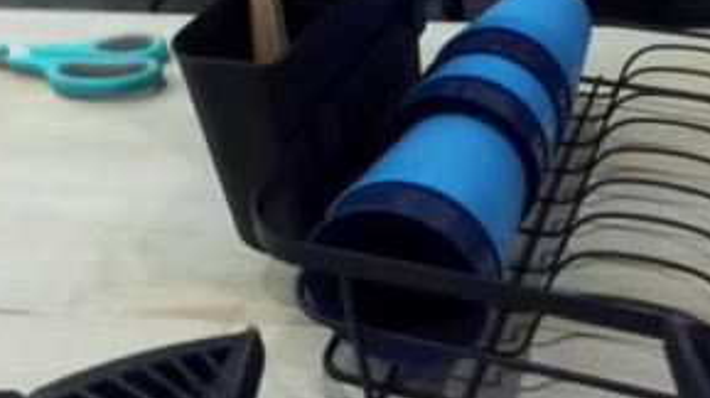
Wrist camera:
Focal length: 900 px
Prompt: Is the spot at (x=689, y=271) set back farther from the camera than the spot at (x=276, y=151)?
Response: Yes.

Prompt: Find the distance between the spot at (x=40, y=273) and the camera. (in centimetres)
Response: Approx. 45.3 centimetres.

Prompt: What's the depth to the spot at (x=703, y=20) in centimetres?
Response: Approx. 254.3 centimetres.

Prompt: Would you say the spot at (x=249, y=259) sits under 100 centimetres away from the camera?
Response: Yes.

Prompt: Give me the range from the camera to the spot at (x=241, y=97). (in centimetres)
Response: Approx. 34.4 centimetres.

Prompt: How much is the distance from the spot at (x=40, y=273) to the spot at (x=703, y=20) in centimetres?
Response: Approx. 245.3 centimetres.

